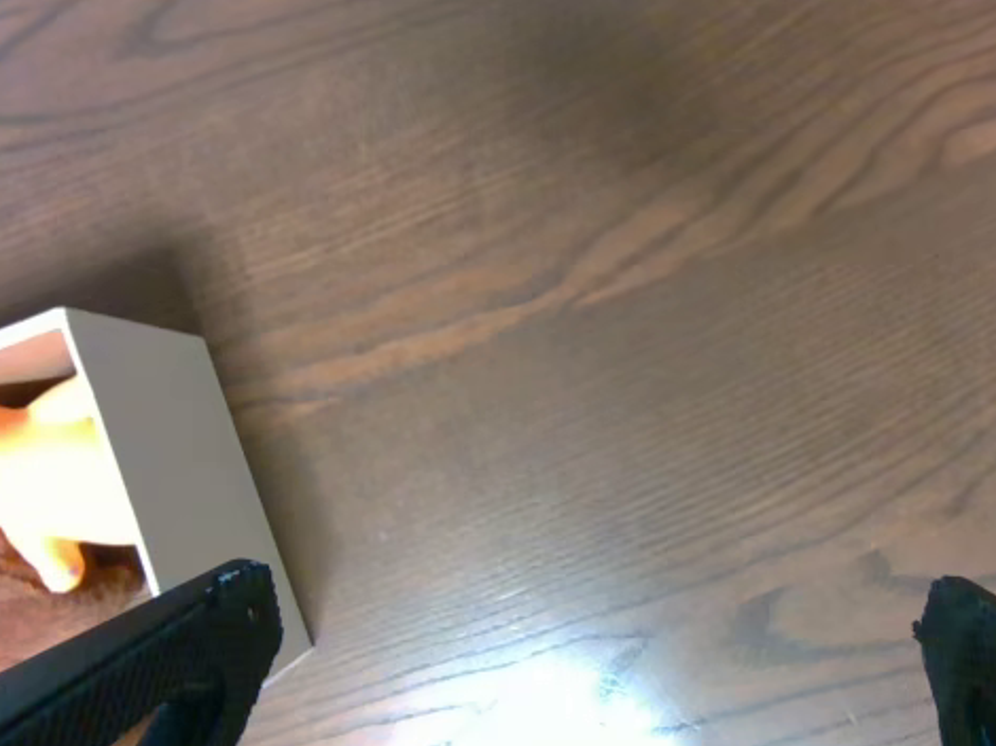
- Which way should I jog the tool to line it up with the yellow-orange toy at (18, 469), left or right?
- Left
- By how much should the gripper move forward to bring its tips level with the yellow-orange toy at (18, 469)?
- 18.9 centimeters
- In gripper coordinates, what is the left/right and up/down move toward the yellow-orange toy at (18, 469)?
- Left by 26.3 centimeters / down by 9.7 centimeters
